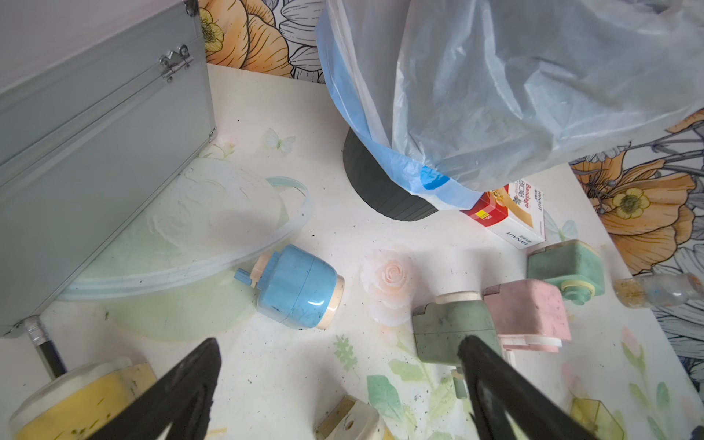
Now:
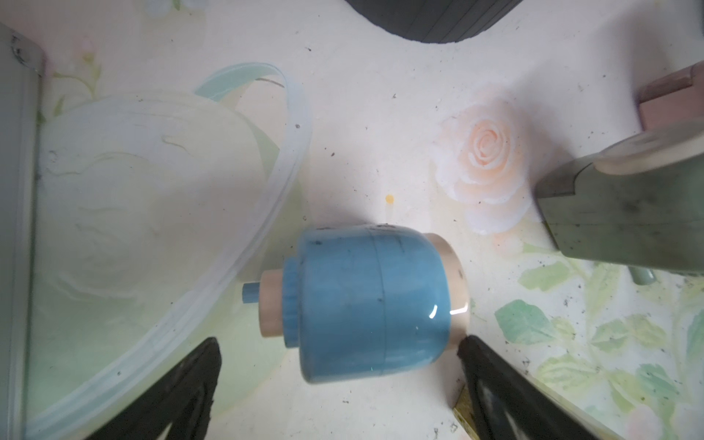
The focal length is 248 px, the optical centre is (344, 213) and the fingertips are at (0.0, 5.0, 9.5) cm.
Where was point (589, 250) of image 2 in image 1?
[428, 353]
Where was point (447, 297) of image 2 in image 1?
[329, 300]
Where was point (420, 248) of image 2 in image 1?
[330, 272]
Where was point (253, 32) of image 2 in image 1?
[303, 170]
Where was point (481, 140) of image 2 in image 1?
[391, 269]
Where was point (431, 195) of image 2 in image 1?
[354, 282]
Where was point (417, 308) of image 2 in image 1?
[314, 297]
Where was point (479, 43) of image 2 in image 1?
[403, 225]
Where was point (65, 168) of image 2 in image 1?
[191, 177]
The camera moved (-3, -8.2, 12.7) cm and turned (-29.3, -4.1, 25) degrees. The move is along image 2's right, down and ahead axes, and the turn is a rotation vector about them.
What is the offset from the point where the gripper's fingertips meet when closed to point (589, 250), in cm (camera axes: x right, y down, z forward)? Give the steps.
In image 1: (428, 353)
Lens distortion: small
Without the rotation = (428, 353) rotated by (29.3, 4.1, -25) degrees = (461, 172)
Disparity in x = 461 - 589 = -128 px
Pixels from centre = 461 - 344 = 117 px
Depth = (focal length * move right - pixels from centre * move ahead) / disparity = (248 * (-3) - 117 * 12.7) / (-128) = (-744 - 1485.9) / (-128) = -2229.9 / (-128) = 17.4 cm
Right of the camera = (x - centre x) * depth / focal length = (589 - 344) * 17.4 / 248 = 17.2 cm
Down from the camera = (y - centre y) * depth / focal length = (250 - 213) * 17.4 / 248 = 2.6 cm
Offset = (right, down, depth) - fingertips = (17.2, 2.6, 17.4) - (0.0, 5.0, 9.5) = (17.2, -2.4, 7.9) cm
Between the fingers? no
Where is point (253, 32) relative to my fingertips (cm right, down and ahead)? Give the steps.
In image 1: (303, 170)
Lens distortion: small, but non-square pixels can throw off triangulation
Estimated depth: about 16.6 cm
Right of the camera: about -6.1 cm
Down from the camera: about -11.4 cm
Offset = (right, down, depth) - fingertips = (-6.1, -11.4, 16.6) - (0.0, 5.0, 9.5) = (-6.1, -16.4, 7.1) cm
Between the fingers? no
